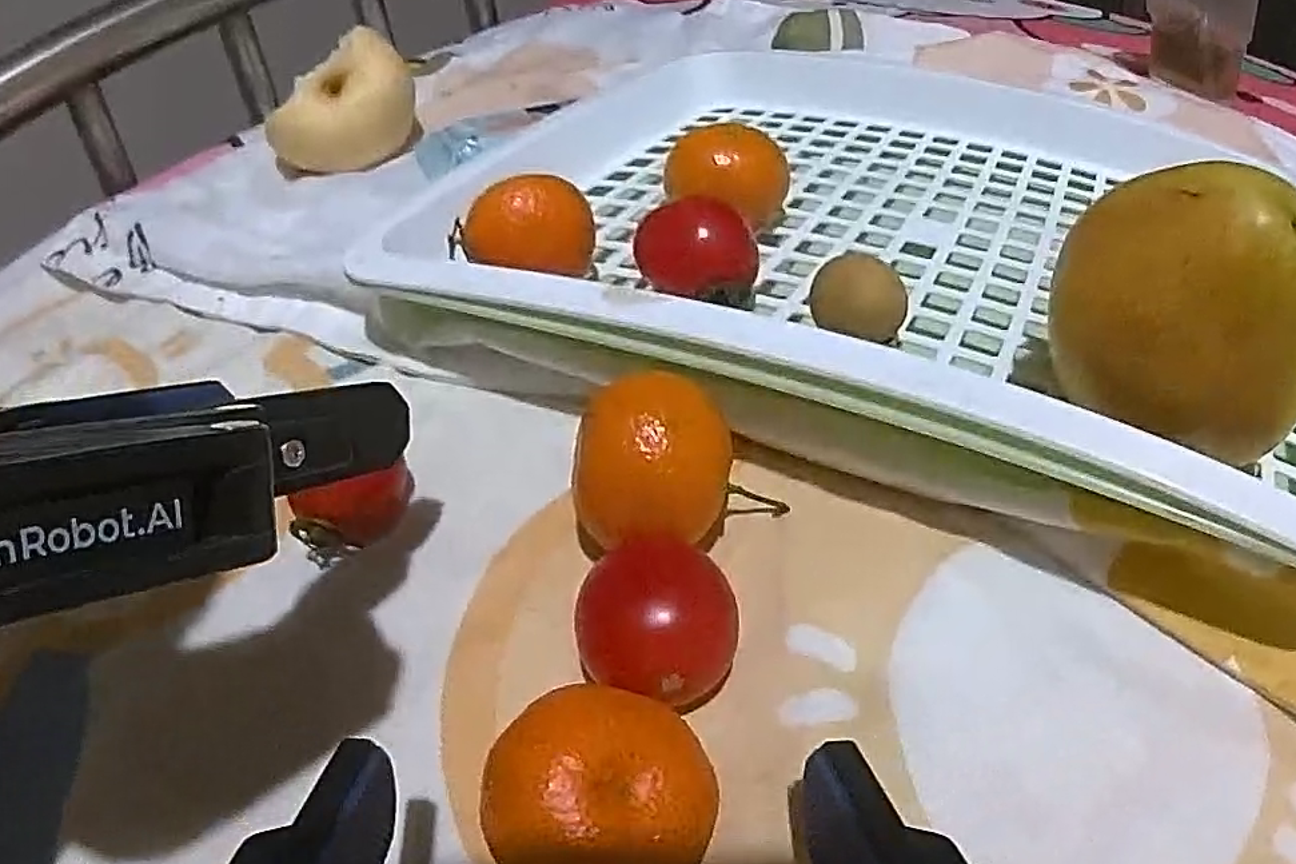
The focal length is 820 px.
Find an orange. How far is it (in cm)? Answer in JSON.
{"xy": [598, 799], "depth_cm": 11.4}
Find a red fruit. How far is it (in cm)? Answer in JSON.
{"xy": [658, 606], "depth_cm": 14.4}
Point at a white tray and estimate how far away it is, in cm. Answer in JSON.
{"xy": [954, 178], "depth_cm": 27.4}
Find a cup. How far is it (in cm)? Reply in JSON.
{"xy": [1184, 40], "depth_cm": 35.7}
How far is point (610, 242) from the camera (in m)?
0.265
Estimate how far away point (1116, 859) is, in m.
0.117
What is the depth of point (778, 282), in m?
0.233
